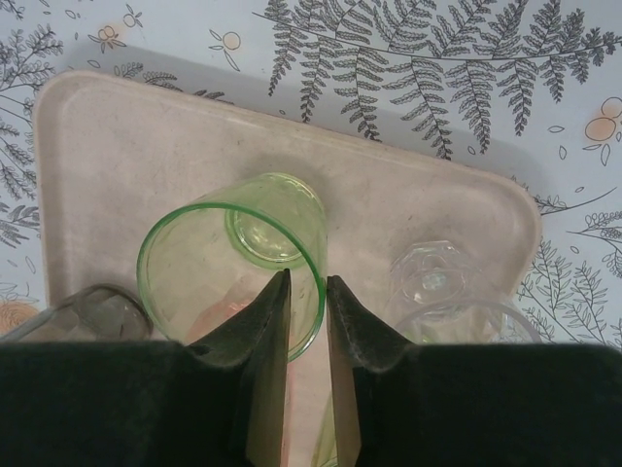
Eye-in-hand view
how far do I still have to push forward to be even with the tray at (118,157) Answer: 8.7 centimetres
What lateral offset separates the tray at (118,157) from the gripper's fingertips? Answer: 10.8 centimetres left
